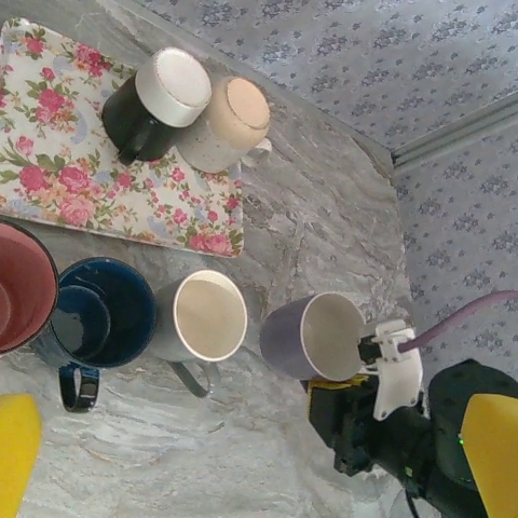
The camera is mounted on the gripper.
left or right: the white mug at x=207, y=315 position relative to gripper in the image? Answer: left
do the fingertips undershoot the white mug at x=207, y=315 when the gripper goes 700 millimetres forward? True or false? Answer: false
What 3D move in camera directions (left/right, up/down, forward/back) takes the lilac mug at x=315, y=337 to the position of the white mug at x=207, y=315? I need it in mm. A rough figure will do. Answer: left 111, then up 27, then back 34
